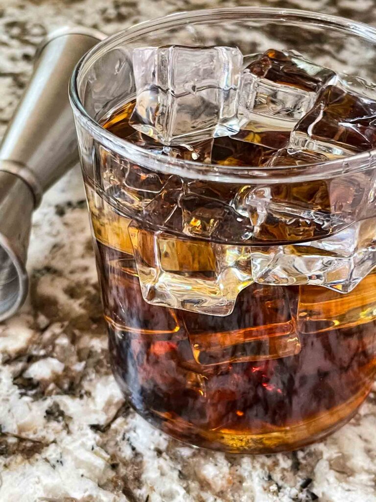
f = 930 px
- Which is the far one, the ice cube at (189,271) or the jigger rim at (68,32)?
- The jigger rim
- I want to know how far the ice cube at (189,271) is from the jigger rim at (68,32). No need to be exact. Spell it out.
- Nineteen centimetres
